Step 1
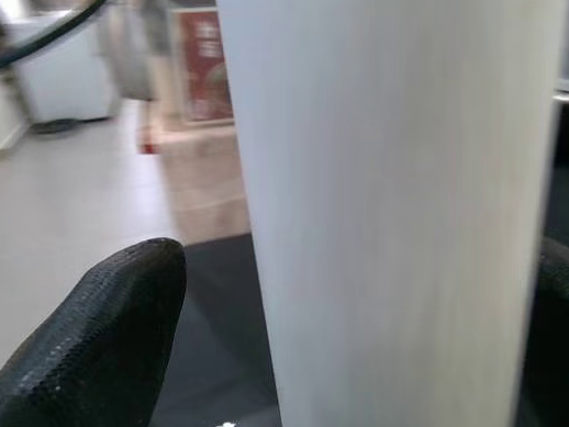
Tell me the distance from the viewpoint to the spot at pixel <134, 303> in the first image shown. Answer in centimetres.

About 7 cm.

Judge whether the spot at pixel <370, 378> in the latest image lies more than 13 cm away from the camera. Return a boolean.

False

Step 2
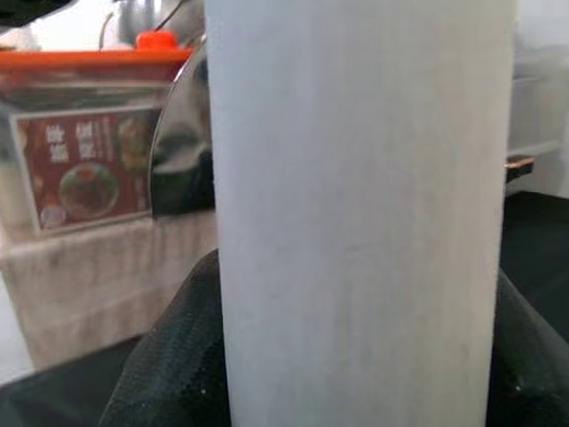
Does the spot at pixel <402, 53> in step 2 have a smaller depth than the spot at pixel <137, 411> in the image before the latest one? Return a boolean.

True

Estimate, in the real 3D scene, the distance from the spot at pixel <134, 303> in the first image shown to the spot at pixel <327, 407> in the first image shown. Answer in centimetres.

About 3 cm.

